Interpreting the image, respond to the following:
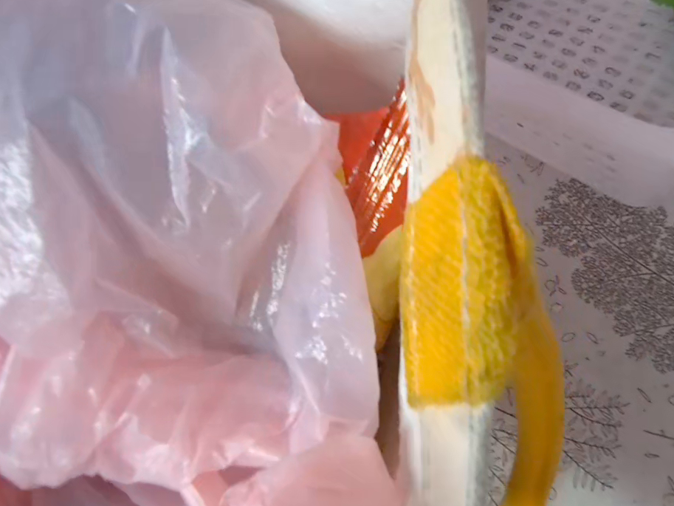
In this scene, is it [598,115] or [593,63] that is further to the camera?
[593,63]

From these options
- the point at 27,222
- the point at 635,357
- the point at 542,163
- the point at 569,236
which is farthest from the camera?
the point at 542,163

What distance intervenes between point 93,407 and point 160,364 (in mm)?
17

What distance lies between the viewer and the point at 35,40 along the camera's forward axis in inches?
5.47

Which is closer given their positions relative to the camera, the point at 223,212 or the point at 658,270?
the point at 223,212

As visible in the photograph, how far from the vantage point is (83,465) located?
14.2 cm

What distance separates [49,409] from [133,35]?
85 mm

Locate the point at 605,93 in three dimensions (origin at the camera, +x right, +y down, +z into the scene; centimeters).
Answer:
(15.9, -9.0, 27.4)

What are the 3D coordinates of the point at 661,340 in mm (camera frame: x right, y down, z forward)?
(160, 40, 212)

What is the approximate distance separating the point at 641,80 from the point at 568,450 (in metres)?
0.206

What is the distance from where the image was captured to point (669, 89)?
0.257 m

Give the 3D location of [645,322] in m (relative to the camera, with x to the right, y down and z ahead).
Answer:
(0.155, 0.032, 0.219)

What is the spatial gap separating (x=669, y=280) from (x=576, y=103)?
11.8 cm

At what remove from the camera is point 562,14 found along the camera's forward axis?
0.309m

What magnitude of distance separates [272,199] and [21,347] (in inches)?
2.59

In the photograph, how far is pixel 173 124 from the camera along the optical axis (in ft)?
0.445

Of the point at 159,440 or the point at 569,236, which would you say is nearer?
the point at 159,440

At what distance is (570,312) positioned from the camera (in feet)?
0.783

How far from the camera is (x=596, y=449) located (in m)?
0.207

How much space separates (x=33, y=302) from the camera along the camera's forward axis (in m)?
0.136

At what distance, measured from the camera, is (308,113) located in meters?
0.140

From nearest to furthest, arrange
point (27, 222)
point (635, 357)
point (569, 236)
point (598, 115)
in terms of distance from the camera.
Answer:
1. point (27, 222)
2. point (598, 115)
3. point (635, 357)
4. point (569, 236)

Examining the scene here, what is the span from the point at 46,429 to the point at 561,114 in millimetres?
175
